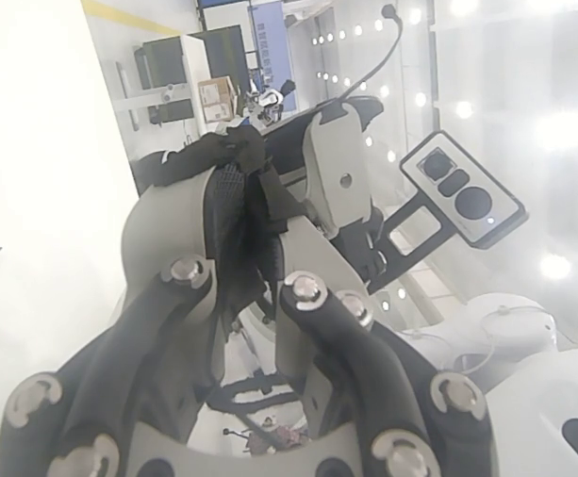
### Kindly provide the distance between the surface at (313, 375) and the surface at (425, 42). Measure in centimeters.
697.3cm

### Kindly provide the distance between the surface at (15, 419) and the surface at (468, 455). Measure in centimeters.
7.7cm

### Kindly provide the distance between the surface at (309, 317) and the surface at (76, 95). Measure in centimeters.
61.2cm

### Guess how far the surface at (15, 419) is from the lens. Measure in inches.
3.0in

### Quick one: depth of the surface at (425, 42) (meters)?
6.076m

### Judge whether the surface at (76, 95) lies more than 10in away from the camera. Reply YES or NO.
YES

